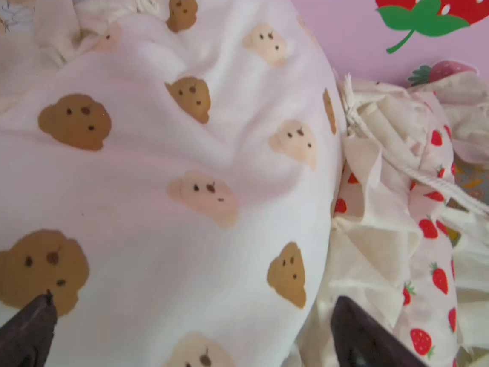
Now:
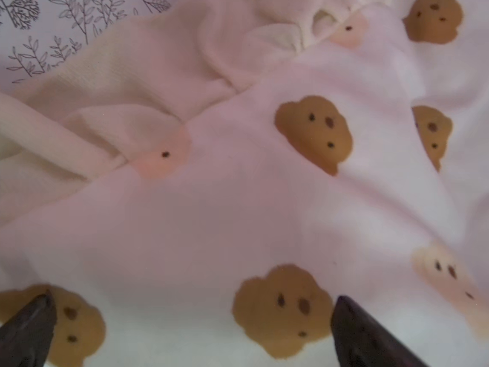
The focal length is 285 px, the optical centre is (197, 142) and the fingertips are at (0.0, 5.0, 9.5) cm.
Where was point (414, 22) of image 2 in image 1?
[171, 19]
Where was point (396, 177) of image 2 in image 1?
[157, 134]
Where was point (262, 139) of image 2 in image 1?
[22, 142]
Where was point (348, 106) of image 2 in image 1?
[102, 93]
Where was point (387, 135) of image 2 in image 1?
[141, 105]
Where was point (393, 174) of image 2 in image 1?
[153, 133]
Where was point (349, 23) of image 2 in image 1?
[108, 33]
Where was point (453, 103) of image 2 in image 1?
[204, 67]
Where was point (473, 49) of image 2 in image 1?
[208, 25]
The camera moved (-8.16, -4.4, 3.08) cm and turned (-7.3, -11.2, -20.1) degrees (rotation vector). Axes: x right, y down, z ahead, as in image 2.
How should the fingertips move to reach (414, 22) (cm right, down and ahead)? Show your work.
Same point in image 1: (171, 19)
Lens distortion: small
Without the rotation = (171, 19) rotated by (7.3, 11.2, 20.1) degrees = (280, -20)
Parallax in x = 280 − 414 = -134 px
Pixels from centre = 280 − 197 = 83 px
Depth = (focal length × move right − pixels from centre × move ahead) ÷ parallax = (285 × (-8.16) − 83 × 3.08) ÷ (-134) = (-2325.6 − 255.64) ÷ (-134) = -2581.24 ÷ (-134) = 19.3 cm
Right of the camera ≈ 14.8 cm
Down from the camera ≈ -7.6 cm
Offset = (right, down, depth) − fingertips = (14.8, -7.6, 19.3) − (0.0, 5.0, 9.5) = (14.8, -12.6, 9.8) cm
Between the fingers? no
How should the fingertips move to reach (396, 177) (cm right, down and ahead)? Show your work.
Same point in image 1: (157, 134)
Lens distortion: small
Without the rotation = (157, 134) rotated by (7.3, 11.2, 20.1) degrees = (223, 94)
Parallax in x = 223 − 396 = -173 px
Pixels from centre = 223 − 197 = 26 px
Depth = (focal length × move right − pixels from centre × move ahead) ÷ parallax = (285 × (-8.16) − 26 × 3.08) ÷ (-173) = (-2325.6 − 80.08) ÷ (-173) = -2405.68 ÷ (-173) = 13.9 cm
Right of the camera = (x − centre x) × depth ÷ focal length = (396 − 197) × 13.9 ÷ 285 = 9.7 cm
Down from the camera = (y − centre y) × depth ÷ focal length = (177 − 142) × 13.9 ÷ 285 = 1.7 cm
Offset = (right, down, depth) − fingertips = (9.7, 1.7, 13.9) − (0.0, 5.0, 9.5) = (9.7, -3.3, 4.4) cm
Between the fingers? no
